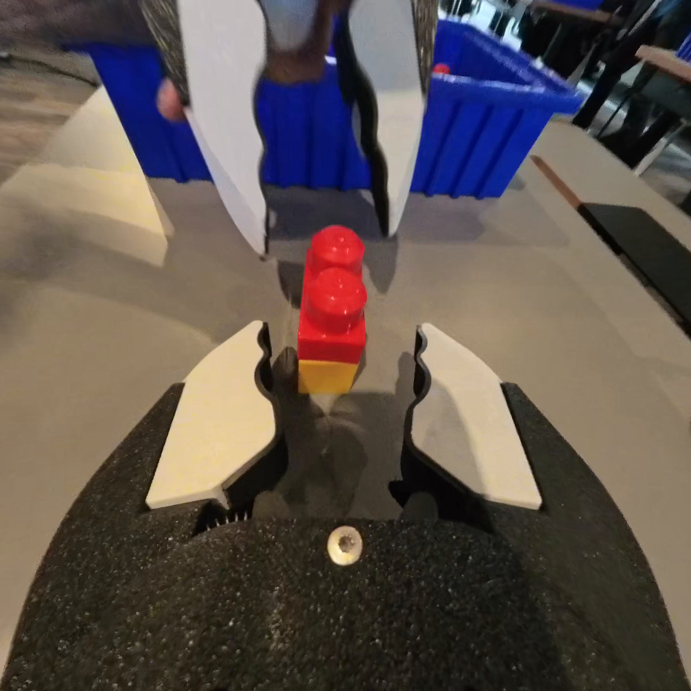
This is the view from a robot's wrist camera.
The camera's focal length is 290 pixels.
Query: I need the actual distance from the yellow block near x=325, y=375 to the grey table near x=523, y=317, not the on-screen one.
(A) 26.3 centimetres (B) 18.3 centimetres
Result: (B)
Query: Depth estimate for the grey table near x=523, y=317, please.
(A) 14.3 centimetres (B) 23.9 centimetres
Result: (B)
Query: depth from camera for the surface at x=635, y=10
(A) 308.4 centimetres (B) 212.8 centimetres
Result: (B)
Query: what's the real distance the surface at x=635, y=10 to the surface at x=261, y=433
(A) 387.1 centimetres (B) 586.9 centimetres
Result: (A)
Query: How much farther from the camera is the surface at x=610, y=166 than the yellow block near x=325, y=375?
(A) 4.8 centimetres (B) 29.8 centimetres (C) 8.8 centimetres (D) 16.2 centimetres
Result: (B)
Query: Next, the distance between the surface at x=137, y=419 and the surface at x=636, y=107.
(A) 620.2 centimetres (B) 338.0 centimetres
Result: (B)
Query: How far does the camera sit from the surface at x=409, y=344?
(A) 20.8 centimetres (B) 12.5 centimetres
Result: (A)
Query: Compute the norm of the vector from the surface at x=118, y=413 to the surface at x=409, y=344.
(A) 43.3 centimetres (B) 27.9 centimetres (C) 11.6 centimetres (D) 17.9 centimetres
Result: (D)
